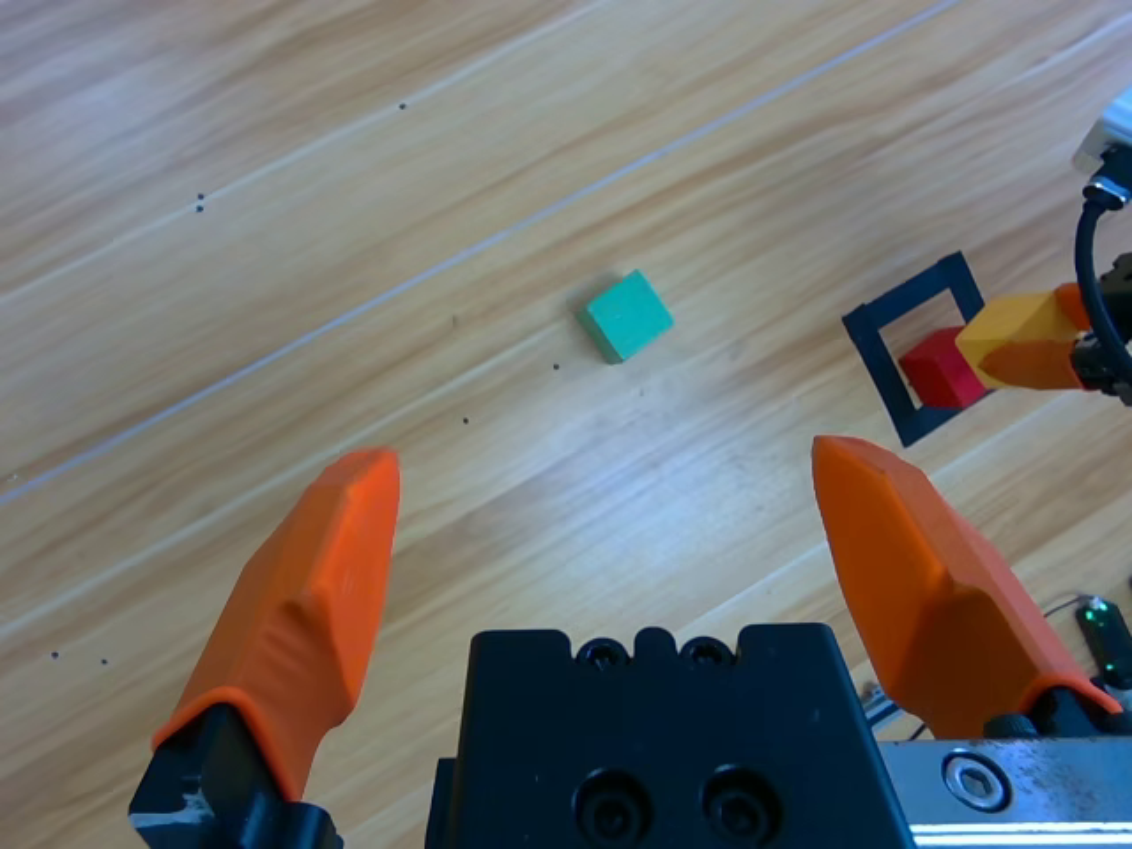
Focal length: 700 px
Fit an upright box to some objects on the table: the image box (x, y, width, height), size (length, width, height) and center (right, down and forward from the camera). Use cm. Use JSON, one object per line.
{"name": "green cube", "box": [578, 271, 96, 93], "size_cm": [4.3, 3.9, 4.1], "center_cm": [3.4, -6.4, 43.2]}

